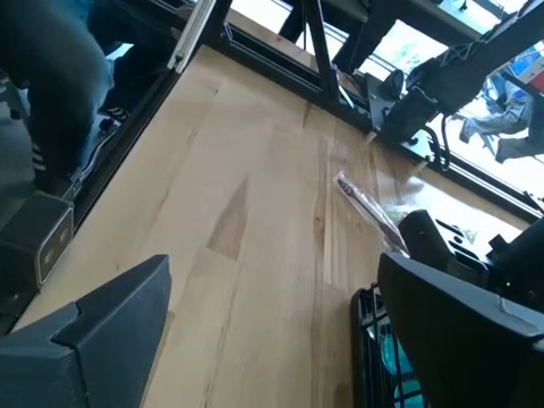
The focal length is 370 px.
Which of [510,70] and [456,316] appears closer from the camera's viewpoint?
[456,316]

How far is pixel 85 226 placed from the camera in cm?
27.9

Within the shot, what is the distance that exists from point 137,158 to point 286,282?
0.611 feet

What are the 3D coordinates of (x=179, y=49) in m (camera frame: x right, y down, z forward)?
(-0.120, -0.200, 0.463)

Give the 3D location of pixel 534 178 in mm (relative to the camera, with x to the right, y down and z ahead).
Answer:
(2330, -227, 3395)

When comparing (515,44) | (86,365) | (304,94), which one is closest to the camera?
(86,365)

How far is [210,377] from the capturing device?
10.11 inches

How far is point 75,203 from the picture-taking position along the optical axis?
284mm

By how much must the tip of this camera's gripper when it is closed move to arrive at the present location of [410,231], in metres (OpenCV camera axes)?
(0.081, -0.001, 0.119)

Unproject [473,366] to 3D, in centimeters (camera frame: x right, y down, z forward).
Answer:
(3.8, 3.1, 7.2)

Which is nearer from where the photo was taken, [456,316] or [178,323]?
[456,316]

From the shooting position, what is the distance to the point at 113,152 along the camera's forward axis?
1.100 ft

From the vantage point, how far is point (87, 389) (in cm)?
5.9

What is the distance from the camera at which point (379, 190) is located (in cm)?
52.8

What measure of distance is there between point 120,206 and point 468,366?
28.8 cm

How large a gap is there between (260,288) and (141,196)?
0.14 meters

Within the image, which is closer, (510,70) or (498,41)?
(498,41)

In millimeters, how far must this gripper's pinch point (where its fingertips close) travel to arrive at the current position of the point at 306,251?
278

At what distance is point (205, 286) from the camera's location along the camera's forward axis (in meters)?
0.30

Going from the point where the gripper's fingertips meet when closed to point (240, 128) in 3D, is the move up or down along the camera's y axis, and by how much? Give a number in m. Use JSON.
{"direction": "up", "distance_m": 0.113}

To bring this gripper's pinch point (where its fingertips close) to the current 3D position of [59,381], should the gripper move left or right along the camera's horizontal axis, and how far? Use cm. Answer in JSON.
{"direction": "left", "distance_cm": 3.4}

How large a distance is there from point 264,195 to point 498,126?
302.9 centimetres

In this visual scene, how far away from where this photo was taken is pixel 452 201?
0.62 metres

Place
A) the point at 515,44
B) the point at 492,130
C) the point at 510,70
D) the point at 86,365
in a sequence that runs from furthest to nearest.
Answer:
the point at 492,130 → the point at 510,70 → the point at 515,44 → the point at 86,365

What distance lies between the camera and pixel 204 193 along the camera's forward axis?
36.2cm

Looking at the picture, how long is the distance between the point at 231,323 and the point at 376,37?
843 mm

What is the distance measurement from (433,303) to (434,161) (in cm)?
60.9
